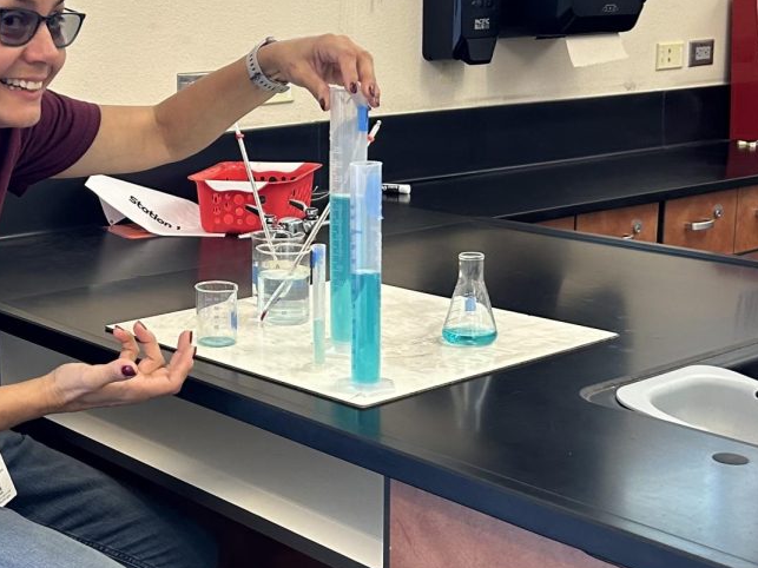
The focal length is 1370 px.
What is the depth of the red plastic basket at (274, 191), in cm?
247.3
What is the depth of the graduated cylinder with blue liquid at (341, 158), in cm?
154.7
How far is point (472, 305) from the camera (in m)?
1.65
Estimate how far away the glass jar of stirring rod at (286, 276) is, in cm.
177.4
